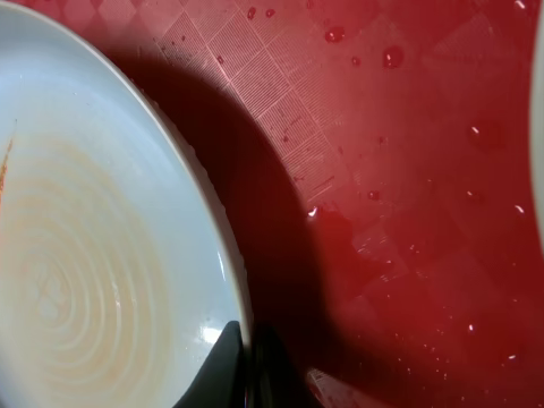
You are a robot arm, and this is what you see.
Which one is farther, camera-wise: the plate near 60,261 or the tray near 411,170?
plate
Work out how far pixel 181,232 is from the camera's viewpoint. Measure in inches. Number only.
3.9
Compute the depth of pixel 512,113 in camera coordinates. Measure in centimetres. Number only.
7.1
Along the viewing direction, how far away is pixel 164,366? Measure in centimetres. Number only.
11.0
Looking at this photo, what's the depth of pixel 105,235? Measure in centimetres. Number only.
11.1
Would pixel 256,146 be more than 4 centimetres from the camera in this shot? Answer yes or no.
Yes.
